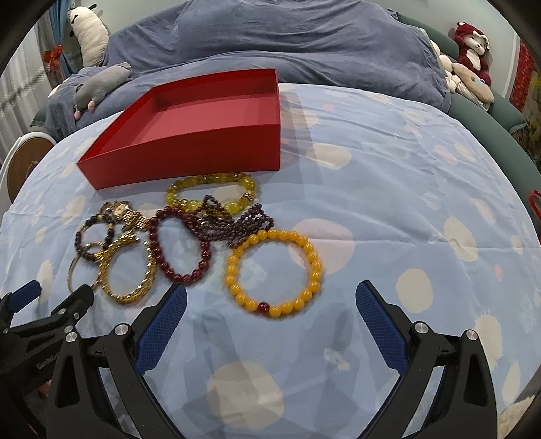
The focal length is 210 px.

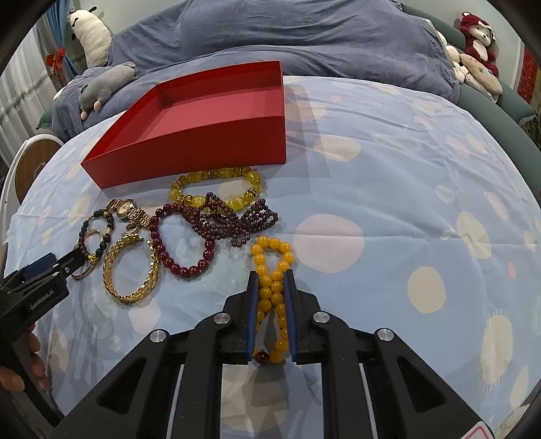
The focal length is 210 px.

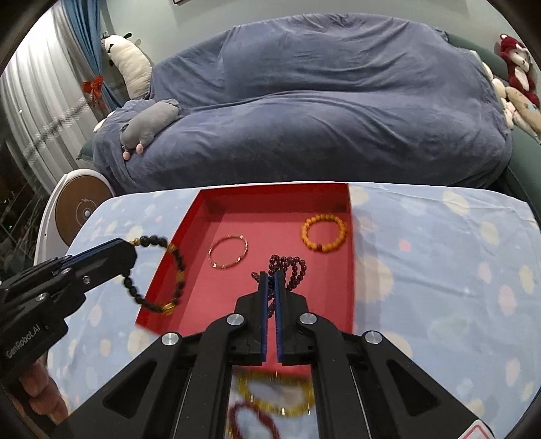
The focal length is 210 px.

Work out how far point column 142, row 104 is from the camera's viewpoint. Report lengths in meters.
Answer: ~1.094 m
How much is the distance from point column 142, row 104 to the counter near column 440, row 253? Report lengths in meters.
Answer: ~1.708 m
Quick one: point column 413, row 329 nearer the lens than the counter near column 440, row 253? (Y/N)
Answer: Y
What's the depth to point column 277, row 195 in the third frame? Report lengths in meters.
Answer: ~0.316 m
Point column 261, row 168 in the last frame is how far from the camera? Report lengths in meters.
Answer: ~0.797 m
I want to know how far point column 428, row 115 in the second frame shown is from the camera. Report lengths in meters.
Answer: ~0.242 m
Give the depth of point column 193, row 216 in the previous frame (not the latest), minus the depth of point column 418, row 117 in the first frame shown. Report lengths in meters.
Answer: -0.139 m
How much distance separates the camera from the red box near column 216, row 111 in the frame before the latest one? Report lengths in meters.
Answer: ~0.268 m
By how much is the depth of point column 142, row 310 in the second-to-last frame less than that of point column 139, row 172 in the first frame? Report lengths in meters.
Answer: 0.064 m
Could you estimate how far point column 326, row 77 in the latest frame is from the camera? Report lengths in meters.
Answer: ~0.816 m
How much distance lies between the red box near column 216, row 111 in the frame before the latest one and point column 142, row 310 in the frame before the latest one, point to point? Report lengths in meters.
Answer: ~0.273 m
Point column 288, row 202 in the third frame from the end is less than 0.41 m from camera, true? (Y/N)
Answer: Y
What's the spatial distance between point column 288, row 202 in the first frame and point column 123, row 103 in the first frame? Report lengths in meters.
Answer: ~1.034 m
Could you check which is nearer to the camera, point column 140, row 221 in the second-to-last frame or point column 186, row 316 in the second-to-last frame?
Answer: point column 186, row 316 in the second-to-last frame
